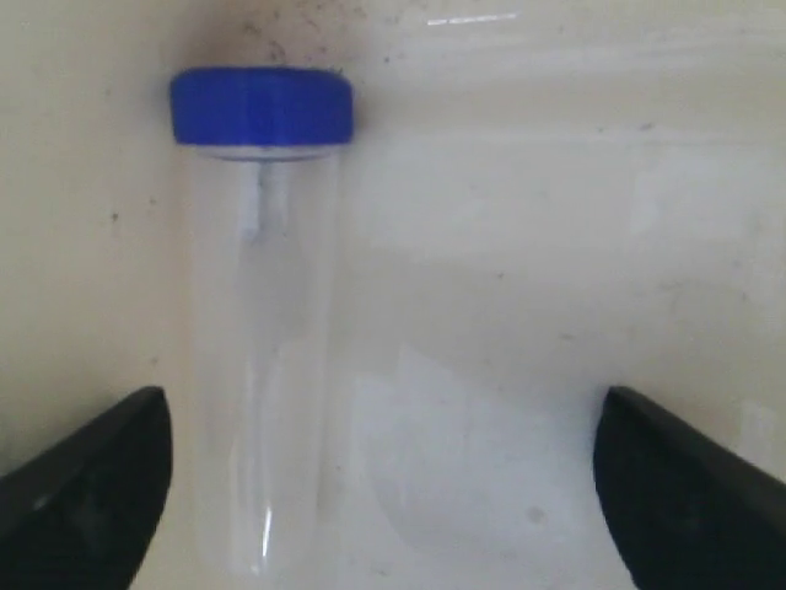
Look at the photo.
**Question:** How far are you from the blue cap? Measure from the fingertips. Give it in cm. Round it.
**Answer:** 7

